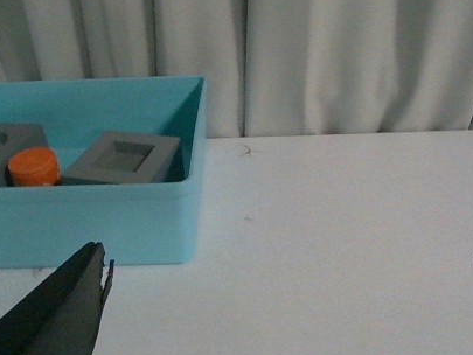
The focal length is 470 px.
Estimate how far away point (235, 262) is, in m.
0.456
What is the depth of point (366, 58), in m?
0.601
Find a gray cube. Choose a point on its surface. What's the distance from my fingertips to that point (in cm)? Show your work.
Where the fingertips would meet: at (271, 246), depth: about 10.0 cm
Gray cube: at (122, 157), depth: about 48.7 cm
Forward = object depth - fingertip depth = 48.7 - 10.0 = 38.7 cm
Right of the fingertips: about -12.6 cm
Down from the fingertips: about -0.7 cm
Straight-line distance = sqrt(forward^2 + right^2 + down^2) = sqrt(38.7^2 + (-12.6)^2 + (-0.7)^2) = 40.7 cm
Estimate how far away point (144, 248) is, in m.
0.438
